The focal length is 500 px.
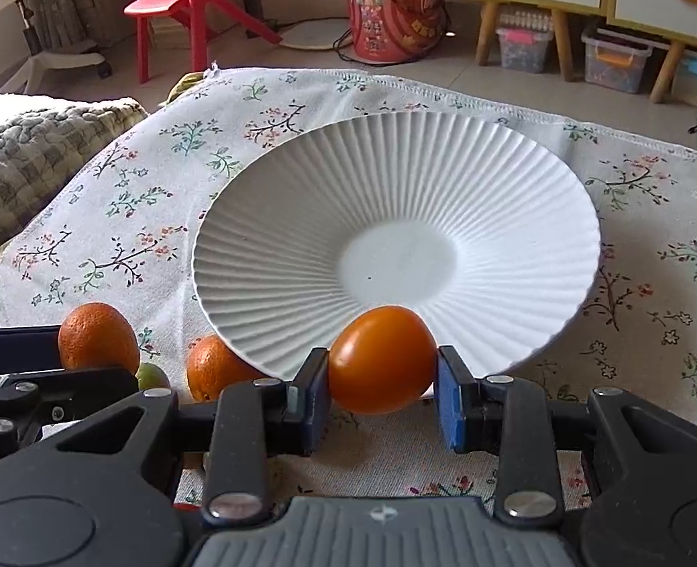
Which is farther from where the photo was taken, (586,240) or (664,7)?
(664,7)

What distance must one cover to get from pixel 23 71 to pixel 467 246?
6.113 ft

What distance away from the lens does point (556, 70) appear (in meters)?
1.07

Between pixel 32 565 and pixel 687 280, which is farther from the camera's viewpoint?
pixel 687 280

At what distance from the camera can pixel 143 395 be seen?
3.50 inches

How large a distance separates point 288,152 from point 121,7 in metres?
1.90

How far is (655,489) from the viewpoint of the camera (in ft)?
0.18

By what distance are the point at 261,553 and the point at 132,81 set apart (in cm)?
166.1

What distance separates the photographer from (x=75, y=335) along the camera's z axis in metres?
0.17

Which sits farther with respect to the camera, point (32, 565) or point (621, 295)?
point (621, 295)

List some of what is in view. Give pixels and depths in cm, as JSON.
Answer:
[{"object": "empty white ribbed plate", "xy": [318, 203], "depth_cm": 30.1}, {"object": "smooth orange persimmon", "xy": [381, 360], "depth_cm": 12.9}]

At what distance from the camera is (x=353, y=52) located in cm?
127.5

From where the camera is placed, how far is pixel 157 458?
2.88 inches

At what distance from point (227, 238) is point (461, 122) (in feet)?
0.54

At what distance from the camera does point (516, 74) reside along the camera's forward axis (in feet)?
3.57

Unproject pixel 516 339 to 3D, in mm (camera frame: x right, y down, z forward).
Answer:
(68, 24, 197)

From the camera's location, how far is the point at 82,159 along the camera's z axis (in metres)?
0.43

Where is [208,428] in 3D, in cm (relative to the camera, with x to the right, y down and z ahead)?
(-2.7, 2.8, 9.0)
